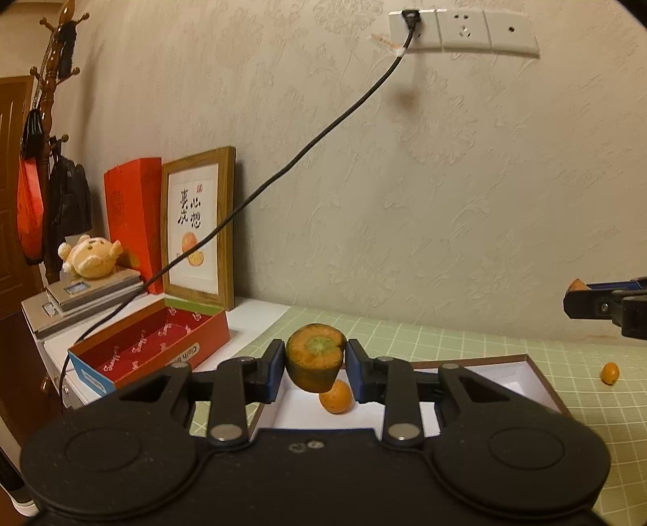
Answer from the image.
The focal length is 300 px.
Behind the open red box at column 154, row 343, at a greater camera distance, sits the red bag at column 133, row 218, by 19.8cm.
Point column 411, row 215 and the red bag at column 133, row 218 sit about 68.3cm from each other.
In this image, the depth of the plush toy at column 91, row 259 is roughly 62.8cm.
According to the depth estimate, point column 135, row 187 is 65.5cm from the camera.
